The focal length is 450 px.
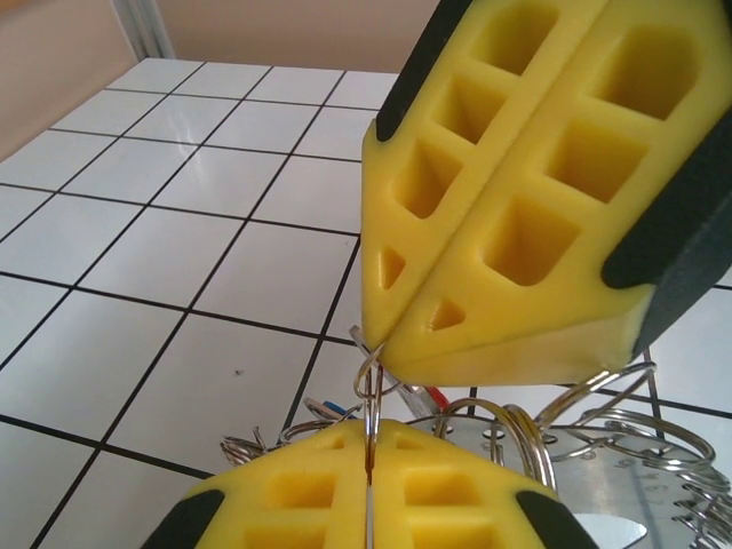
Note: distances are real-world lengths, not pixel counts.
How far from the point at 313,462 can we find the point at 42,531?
9.41 inches

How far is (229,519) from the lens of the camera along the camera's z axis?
58 millimetres

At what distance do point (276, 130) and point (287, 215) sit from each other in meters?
0.14

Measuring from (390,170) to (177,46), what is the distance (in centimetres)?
73.8

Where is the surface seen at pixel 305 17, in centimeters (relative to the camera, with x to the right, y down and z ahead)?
(-7.6, -34.2, 59.3)

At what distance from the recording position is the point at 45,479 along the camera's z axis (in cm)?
24.4

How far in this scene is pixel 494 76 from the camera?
0.213ft

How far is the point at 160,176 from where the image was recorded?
1.425 ft

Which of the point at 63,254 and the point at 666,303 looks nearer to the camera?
the point at 666,303

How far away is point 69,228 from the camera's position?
389 millimetres

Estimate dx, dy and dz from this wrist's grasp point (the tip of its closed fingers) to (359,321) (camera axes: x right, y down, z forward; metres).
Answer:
(-0.004, -0.004, 0.211)

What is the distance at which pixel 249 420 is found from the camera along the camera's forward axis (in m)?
0.26

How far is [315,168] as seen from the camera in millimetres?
428

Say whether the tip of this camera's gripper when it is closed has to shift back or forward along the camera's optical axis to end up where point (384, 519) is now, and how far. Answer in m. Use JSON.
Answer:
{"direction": "back", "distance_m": 0.035}

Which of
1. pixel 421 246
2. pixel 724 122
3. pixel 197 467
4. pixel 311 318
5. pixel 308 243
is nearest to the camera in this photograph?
pixel 724 122

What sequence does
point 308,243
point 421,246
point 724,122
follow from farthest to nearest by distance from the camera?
point 308,243, point 421,246, point 724,122

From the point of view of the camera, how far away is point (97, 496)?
23.6 cm

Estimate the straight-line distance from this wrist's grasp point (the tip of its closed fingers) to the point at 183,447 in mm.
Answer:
198

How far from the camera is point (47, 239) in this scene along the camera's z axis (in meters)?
0.38

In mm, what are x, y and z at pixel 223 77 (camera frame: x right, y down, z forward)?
(-180, -257, 578)

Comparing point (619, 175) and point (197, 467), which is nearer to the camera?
point (619, 175)

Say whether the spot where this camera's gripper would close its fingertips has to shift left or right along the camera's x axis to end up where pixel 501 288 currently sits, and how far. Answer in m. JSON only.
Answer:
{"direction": "right", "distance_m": 0.017}

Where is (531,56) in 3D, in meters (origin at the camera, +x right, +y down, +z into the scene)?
(0.026, -0.035, 0.071)

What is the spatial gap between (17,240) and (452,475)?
0.44 metres

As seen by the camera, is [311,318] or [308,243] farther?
[308,243]

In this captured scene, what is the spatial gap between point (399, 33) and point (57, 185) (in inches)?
16.97

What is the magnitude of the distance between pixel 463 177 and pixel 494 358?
1.04 inches
